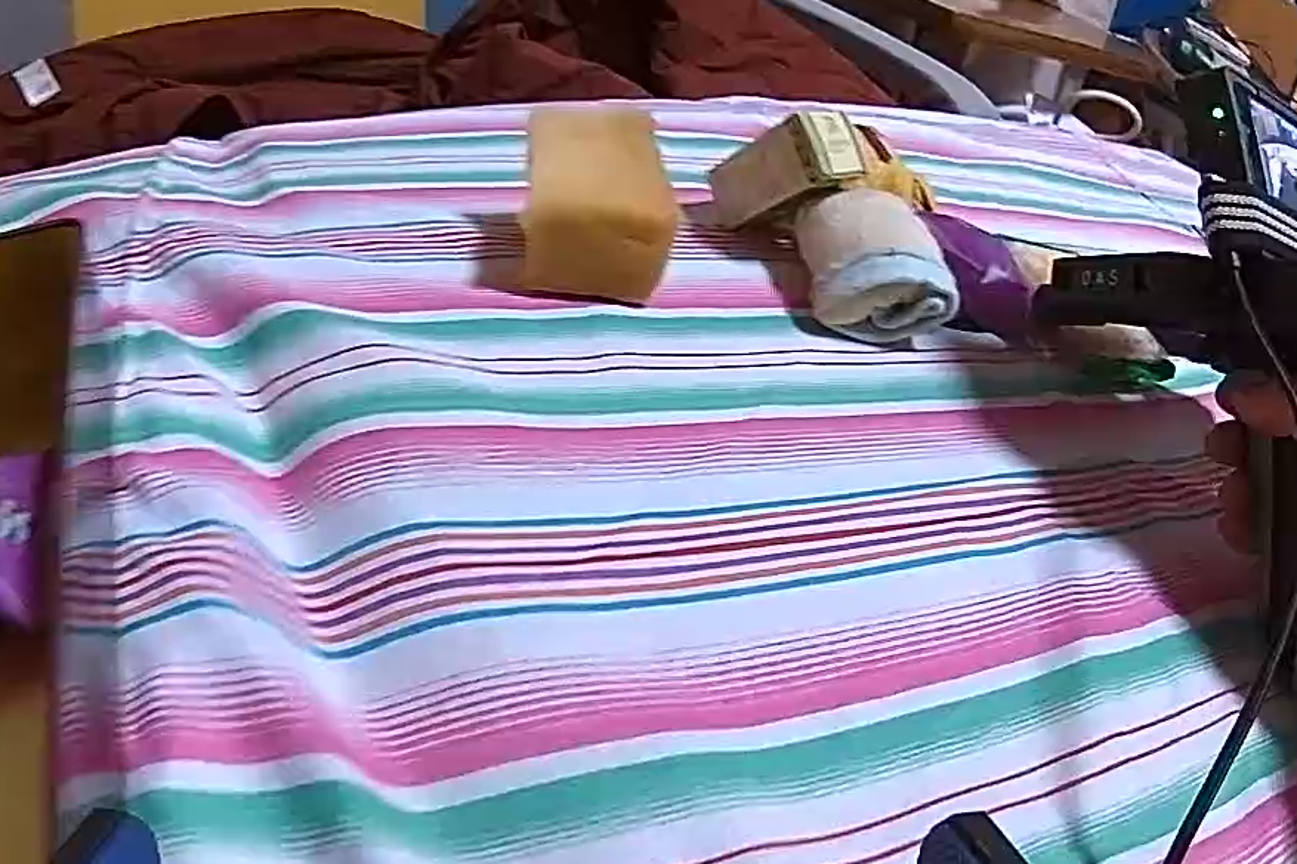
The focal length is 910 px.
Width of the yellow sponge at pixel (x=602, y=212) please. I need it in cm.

5.3

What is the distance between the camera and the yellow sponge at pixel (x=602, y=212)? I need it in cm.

30.0

